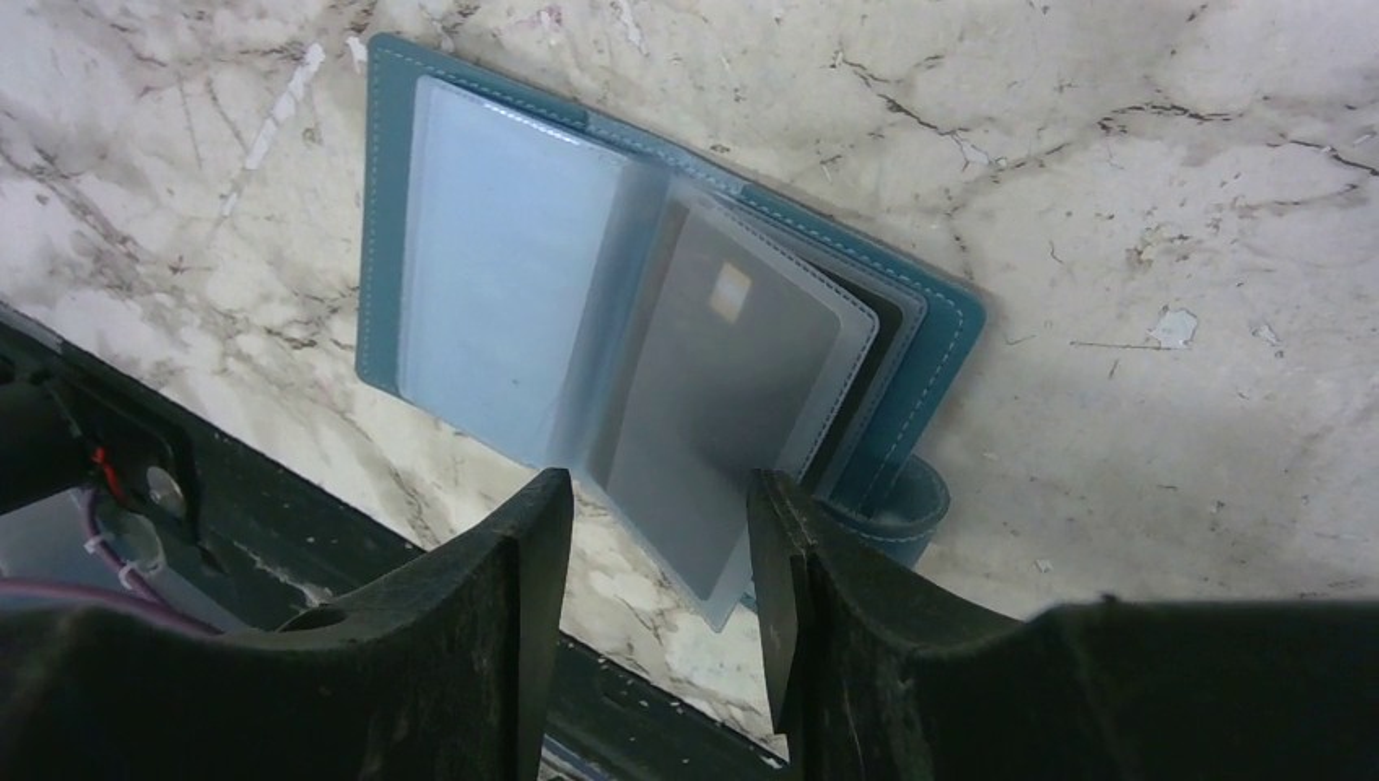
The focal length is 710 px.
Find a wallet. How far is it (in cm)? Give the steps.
Pixel: (639, 321)
Edge pixels: (364, 225), (946, 506)
Apparent span = √((946 − 364)² + (506 − 225)²) = 646 px
True span ≈ 16.8 cm
Distance from the camera = focal length × true span ÷ apparent span = 710 × 16.8 ÷ 646 = 18.5 cm
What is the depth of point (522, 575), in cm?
10.1
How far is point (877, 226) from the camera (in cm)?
14.7
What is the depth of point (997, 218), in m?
0.135
